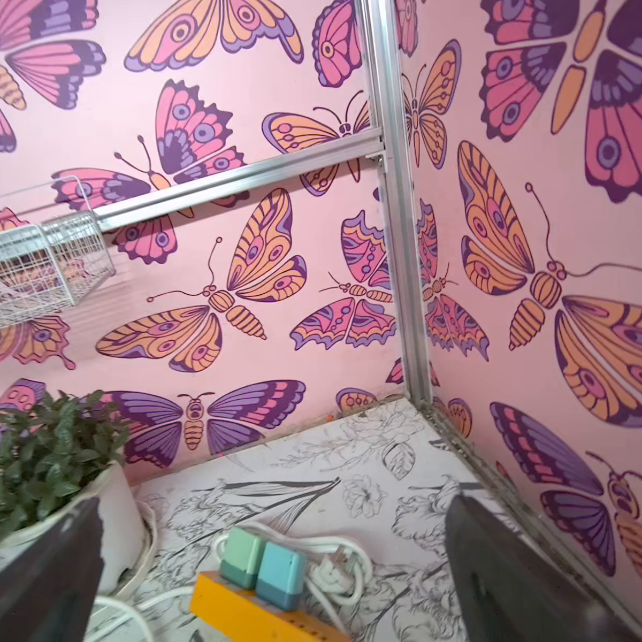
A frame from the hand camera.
> From the wrist camera view, how far is the yellow-orange strip at (242,608) from the fingertips? Reply in plain English.
The yellow-orange strip at (242,608) is 32.2 centimeters away.
> From the wrist camera view, how far is the blue plug at (279,575) from the fingertips? Reply in plain English.
The blue plug at (279,575) is 32.9 centimeters away.
> From the wrist camera view, how far is the green plug at (241,556) from the fingertips? Reply in plain English.
The green plug at (241,556) is 35.3 centimeters away.
